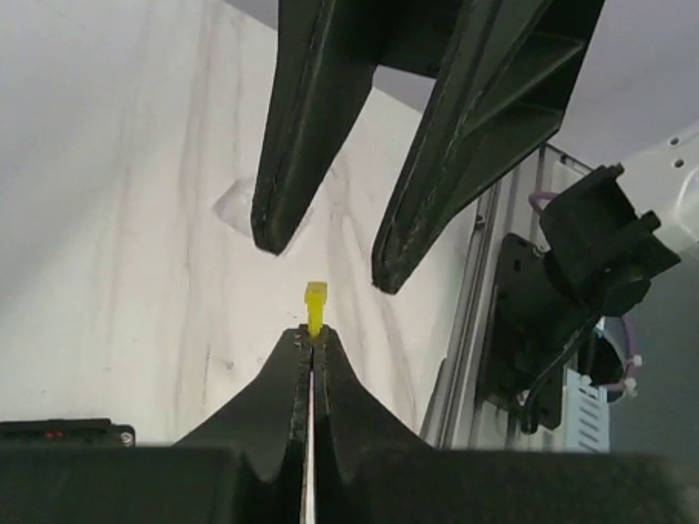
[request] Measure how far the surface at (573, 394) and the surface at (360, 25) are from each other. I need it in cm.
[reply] Around 42.2cm
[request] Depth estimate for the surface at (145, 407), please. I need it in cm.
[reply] Around 34.5cm
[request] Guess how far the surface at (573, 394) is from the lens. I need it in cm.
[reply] Around 49.6cm
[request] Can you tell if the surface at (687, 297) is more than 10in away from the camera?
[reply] Yes
